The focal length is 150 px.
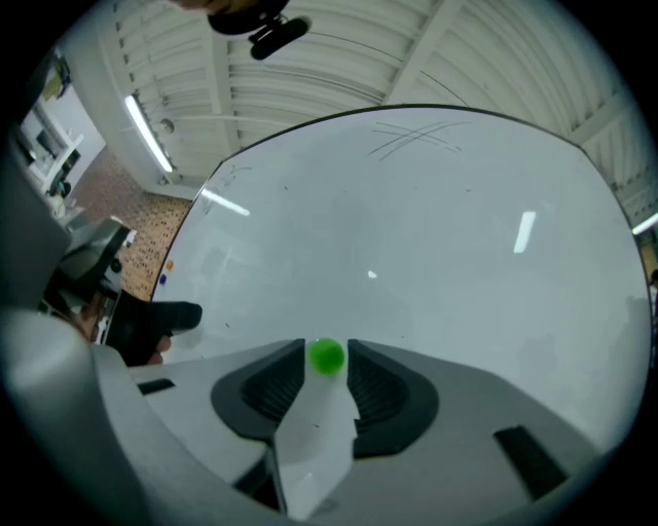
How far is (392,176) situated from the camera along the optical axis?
0.172m

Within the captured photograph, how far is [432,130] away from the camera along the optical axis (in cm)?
18.7

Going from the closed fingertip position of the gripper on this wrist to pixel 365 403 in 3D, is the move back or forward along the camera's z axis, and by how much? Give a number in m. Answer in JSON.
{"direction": "back", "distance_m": 0.034}

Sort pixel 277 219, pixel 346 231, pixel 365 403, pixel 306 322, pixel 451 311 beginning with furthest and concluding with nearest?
pixel 277 219, pixel 346 231, pixel 306 322, pixel 451 311, pixel 365 403

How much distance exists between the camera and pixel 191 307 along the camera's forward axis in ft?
0.397

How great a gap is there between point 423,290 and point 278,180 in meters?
0.274

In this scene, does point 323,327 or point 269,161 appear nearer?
point 323,327

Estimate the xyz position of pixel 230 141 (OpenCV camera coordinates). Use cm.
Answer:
(-120.9, -150.1, 145.1)

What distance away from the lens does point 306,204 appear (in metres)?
0.198

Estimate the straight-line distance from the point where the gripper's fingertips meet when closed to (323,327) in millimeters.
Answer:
27

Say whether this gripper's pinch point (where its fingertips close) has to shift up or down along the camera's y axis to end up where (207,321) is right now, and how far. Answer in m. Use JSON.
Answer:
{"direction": "down", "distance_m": 0.033}

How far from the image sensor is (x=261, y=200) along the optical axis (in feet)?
0.793

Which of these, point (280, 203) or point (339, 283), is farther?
point (280, 203)

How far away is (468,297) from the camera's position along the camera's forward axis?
0.332ft

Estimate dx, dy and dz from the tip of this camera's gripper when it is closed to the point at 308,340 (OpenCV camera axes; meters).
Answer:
(-0.011, 0.018, 0.025)

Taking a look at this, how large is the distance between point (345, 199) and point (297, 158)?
0.167m

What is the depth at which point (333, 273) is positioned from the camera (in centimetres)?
14.9

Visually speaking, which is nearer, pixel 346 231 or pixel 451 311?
pixel 451 311

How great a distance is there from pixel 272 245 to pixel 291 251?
3.2cm

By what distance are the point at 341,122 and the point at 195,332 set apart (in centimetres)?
49.2

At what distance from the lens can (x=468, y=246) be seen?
0.115m

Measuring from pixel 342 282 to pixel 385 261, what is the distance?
43mm

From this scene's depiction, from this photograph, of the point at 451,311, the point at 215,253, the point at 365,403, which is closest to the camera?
the point at 365,403

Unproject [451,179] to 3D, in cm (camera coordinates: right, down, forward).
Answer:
(14.7, -9.9, 14.4)

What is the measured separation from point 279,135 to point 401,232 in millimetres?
467

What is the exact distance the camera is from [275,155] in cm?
30.6

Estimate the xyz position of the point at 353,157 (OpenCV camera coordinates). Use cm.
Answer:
(3.8, -15.9, 21.0)
